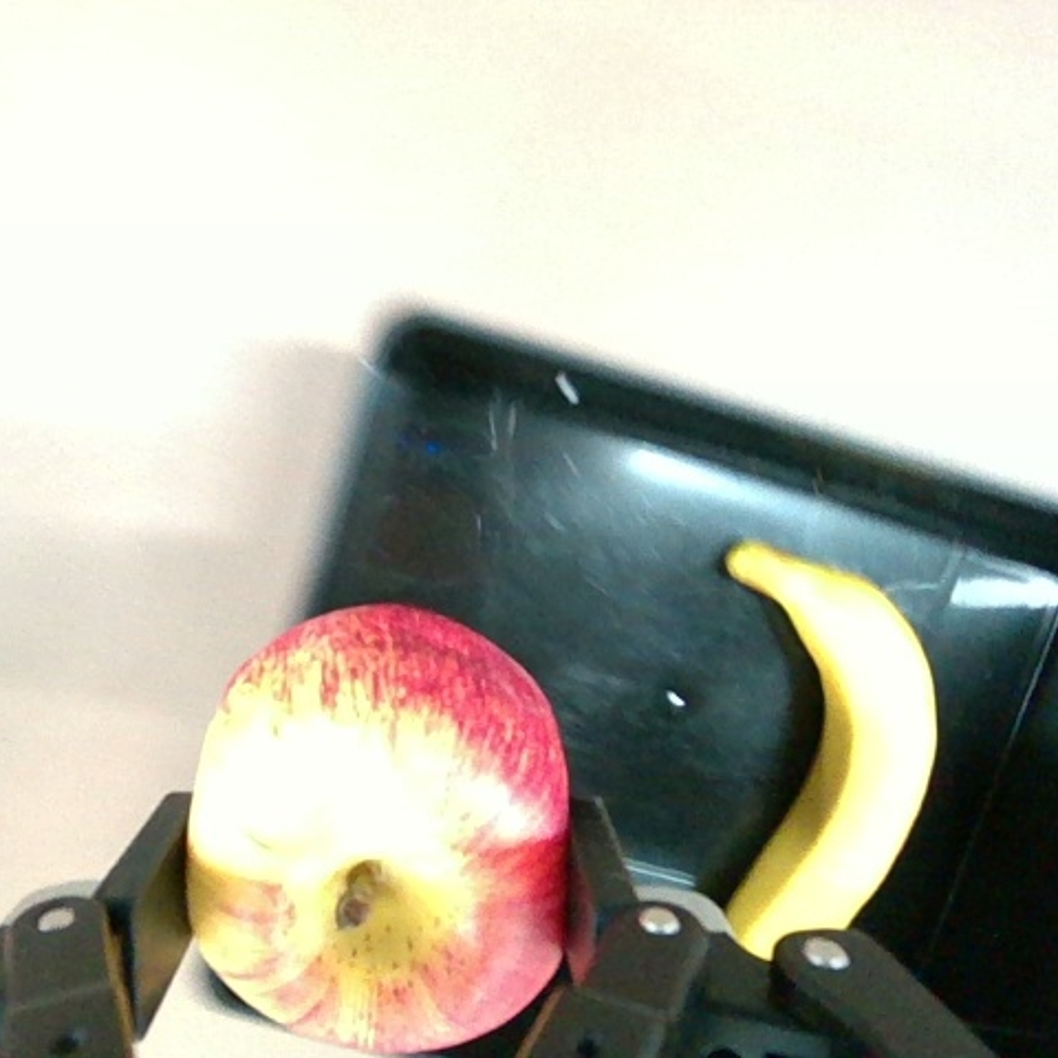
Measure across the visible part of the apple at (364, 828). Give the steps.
True span ≈ 6.2 cm
Edges: (188, 828), (567, 828)
Apparent span = 567 - 188 = 379 px
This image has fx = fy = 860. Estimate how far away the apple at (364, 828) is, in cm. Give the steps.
Distance = focal length × true span / apparent span = 860 × 6.2 / 379 = 14.1 cm
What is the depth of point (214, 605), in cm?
37.0
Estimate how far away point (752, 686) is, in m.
0.37
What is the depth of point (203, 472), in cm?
36.2
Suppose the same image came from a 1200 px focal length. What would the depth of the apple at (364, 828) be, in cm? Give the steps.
Distance = focal length × true span / apparent span = 1200 × 6.2 / 379 = 19.6 cm
